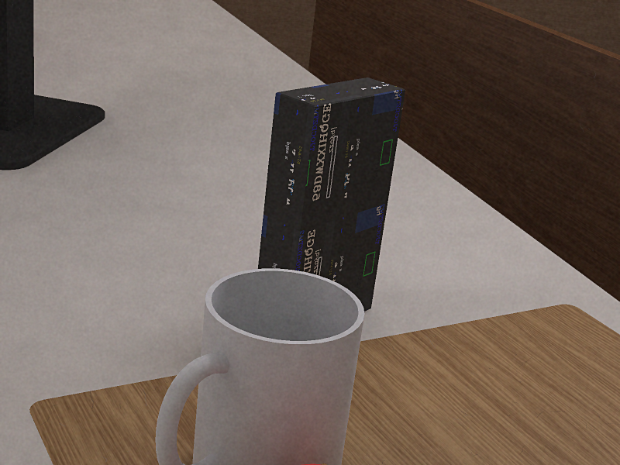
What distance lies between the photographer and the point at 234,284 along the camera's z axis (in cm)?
48.7

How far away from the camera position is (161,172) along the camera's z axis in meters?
0.916

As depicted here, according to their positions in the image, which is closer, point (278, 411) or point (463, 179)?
point (278, 411)

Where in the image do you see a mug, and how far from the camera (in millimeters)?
(268,377), 434 millimeters

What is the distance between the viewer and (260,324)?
0.507 meters

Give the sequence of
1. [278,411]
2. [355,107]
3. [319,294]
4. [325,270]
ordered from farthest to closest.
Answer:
[325,270], [355,107], [319,294], [278,411]

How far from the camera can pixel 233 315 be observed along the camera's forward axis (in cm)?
49.5

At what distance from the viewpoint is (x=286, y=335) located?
51.2 centimetres

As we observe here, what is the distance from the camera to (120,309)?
2.144 feet

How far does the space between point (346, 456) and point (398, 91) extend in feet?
0.810

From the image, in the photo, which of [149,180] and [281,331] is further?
[149,180]

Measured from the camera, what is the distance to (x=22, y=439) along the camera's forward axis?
508 mm

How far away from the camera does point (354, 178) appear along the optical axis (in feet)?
2.043

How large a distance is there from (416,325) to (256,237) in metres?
0.180

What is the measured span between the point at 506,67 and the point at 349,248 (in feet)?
2.452

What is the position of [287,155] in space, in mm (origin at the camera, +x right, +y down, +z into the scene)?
(-15, -49, 590)

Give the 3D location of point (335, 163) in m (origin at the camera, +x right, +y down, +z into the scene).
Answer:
(0.016, -0.045, 0.600)

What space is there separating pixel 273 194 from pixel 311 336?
13.1cm
